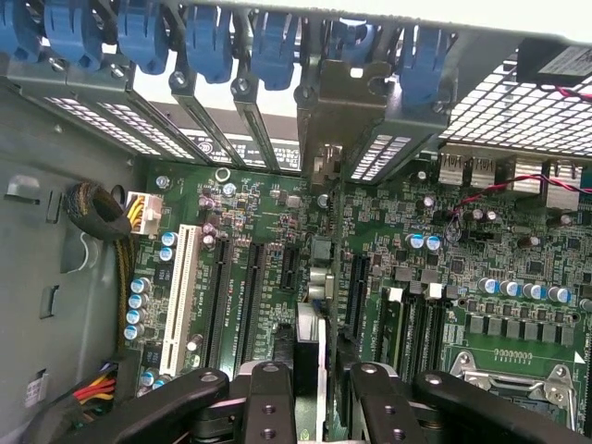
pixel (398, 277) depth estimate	0.212 m
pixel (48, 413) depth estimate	0.160 m
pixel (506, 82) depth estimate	0.121 m
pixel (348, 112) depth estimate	0.115 m
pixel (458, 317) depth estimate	0.214 m
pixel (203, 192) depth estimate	0.224 m
